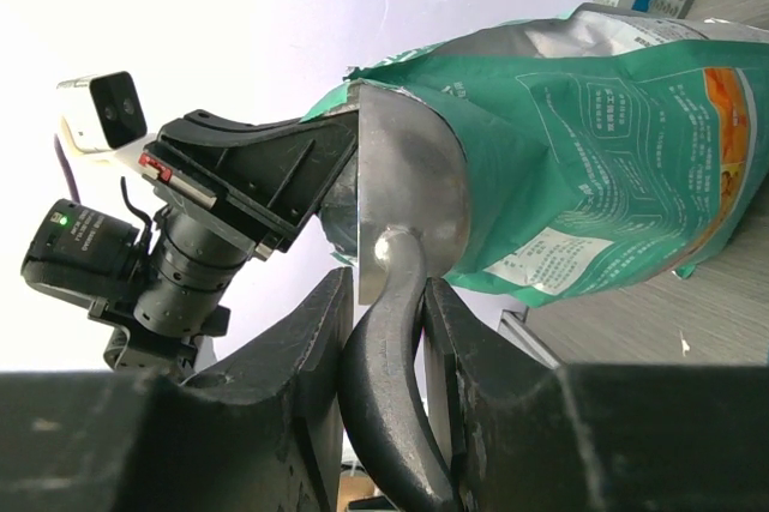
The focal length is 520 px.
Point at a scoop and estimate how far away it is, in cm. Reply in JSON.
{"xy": [413, 176], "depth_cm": 16.8}
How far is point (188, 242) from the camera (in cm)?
32.6
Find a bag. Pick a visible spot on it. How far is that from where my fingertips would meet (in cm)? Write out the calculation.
Where the fingertips would meet: pixel (385, 284), depth: about 14.9 cm
Bag: pixel (617, 110), depth: about 27.2 cm
Ahead = object depth - fingertip depth = 27.2 - 14.9 = 12.3 cm
Right of the fingertips: about 11.9 cm
Down from the fingertips: about -7.7 cm
Straight-line distance = sqrt(ahead^2 + right^2 + down^2) = sqrt(12.3^2 + 11.9^2 + (-7.7)^2) = 18.8 cm
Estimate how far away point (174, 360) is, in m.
0.38
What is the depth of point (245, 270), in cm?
80.5
